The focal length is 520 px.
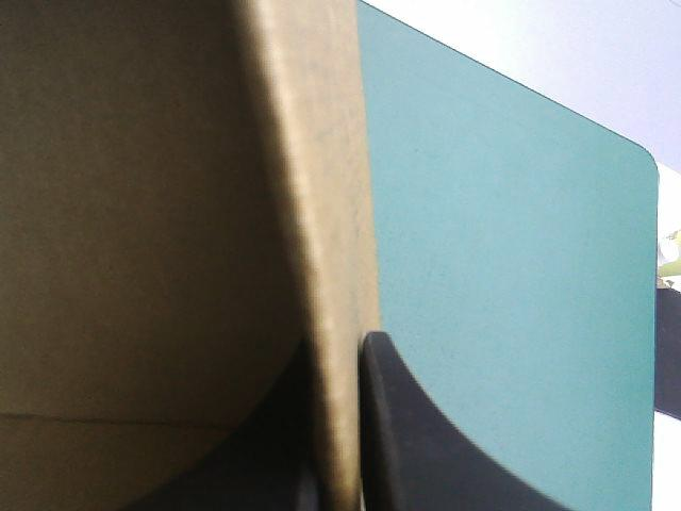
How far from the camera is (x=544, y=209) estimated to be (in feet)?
1.817

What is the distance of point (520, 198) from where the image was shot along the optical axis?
1.795 ft

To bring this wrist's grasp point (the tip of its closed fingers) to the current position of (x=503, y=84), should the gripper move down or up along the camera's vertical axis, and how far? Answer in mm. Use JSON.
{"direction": "up", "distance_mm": 195}

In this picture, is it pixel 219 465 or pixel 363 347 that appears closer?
pixel 219 465

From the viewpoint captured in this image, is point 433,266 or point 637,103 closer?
point 433,266

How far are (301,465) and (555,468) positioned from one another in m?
0.475

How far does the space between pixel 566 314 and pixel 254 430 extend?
1.655 ft

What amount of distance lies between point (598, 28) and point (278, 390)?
755 mm

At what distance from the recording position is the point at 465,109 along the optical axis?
0.559 metres

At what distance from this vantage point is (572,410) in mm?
489

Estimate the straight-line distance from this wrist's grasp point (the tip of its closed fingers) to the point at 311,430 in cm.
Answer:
4.4

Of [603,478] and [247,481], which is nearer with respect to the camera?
[247,481]

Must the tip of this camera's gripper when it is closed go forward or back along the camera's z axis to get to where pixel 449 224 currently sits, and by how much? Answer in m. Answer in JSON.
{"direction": "forward", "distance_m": 0.382}

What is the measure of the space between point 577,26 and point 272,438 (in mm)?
738

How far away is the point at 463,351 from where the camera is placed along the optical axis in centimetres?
46.7

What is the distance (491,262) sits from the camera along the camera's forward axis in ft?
1.667

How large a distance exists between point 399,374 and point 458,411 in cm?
38.2

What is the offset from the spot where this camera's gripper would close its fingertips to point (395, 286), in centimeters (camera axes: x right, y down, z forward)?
(4.8, 1.8, 34.0)

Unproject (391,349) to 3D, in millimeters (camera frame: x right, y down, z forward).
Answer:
(11, 25, 109)

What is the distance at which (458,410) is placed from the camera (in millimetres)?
447

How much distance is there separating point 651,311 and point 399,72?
0.365 meters

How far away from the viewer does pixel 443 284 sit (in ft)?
1.577

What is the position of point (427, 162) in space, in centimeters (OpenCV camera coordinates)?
(8.7, -6.7, 51.8)

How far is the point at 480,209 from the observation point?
1.719 ft

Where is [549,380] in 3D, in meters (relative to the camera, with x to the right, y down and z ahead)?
(0.195, 0.139, 0.490)

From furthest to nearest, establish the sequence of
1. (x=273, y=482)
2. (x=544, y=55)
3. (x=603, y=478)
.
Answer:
1. (x=544, y=55)
2. (x=603, y=478)
3. (x=273, y=482)

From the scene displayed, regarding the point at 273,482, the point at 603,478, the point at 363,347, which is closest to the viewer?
the point at 273,482
